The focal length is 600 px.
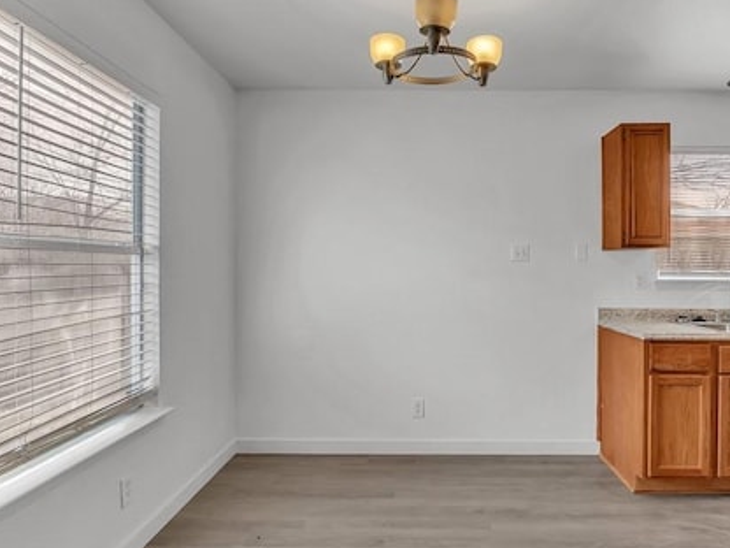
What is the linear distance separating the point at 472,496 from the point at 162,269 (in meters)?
2.15

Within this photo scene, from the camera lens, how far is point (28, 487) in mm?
2027

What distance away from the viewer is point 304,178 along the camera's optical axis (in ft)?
14.4

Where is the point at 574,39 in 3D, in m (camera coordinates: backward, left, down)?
(-3.24, -1.16, -1.29)

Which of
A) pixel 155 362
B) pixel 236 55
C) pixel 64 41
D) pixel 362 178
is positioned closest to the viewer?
pixel 64 41

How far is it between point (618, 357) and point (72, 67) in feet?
11.1

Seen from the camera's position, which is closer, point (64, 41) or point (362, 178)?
point (64, 41)

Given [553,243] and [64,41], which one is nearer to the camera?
[64,41]

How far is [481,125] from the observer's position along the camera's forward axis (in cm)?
427

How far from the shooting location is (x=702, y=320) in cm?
405

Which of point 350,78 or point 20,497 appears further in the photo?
point 350,78

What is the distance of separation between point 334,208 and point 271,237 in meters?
0.51

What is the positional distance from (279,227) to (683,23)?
2.81m

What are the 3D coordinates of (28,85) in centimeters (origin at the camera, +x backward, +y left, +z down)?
(-220, 117, -66)

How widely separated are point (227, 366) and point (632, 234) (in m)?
2.86

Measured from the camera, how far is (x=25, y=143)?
2.15m

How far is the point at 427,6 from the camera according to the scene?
2.33 metres

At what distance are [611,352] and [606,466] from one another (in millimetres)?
777

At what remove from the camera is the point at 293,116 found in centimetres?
439

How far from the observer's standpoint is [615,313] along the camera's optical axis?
4178mm

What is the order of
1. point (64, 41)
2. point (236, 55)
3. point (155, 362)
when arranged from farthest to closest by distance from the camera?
point (236, 55) → point (155, 362) → point (64, 41)

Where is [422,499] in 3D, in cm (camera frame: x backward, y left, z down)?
(-340, -33, 131)

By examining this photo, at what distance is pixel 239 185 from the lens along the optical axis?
4.42 metres
